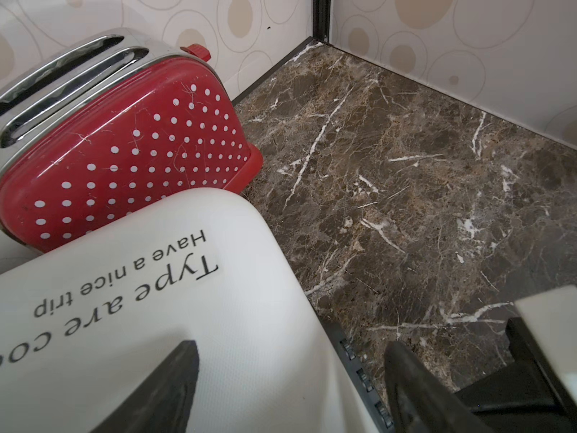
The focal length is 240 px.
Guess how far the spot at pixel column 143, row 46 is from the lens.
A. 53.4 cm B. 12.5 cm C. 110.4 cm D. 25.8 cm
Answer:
D.
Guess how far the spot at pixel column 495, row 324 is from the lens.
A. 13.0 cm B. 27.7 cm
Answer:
B.
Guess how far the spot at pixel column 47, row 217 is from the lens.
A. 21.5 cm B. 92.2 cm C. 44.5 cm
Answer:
A.
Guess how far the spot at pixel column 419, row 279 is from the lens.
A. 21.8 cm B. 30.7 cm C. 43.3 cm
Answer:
B.
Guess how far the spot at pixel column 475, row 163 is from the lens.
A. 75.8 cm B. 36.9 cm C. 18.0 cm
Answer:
B.
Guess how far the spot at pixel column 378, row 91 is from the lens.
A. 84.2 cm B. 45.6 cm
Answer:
B.
